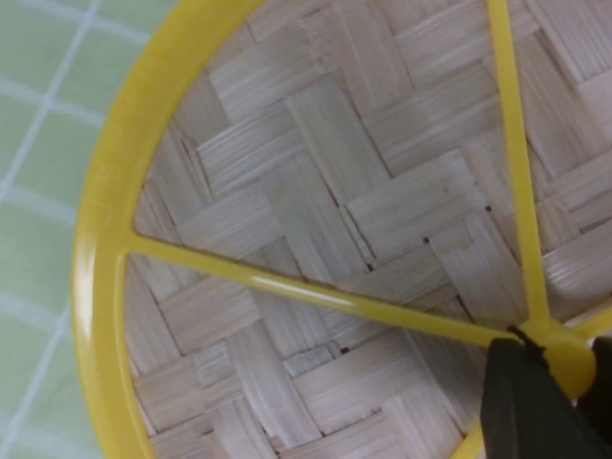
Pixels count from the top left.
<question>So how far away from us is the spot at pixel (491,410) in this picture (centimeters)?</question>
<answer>Its depth is about 10.6 cm.</answer>
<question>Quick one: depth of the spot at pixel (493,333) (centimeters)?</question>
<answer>That's 12.9 cm.</answer>
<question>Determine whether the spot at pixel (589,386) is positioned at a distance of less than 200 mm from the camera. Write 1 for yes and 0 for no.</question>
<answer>1</answer>
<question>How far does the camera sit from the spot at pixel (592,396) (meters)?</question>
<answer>I'd say 0.103 m.</answer>
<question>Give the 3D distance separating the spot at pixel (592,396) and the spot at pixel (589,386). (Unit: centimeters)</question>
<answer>About 0.2 cm.</answer>
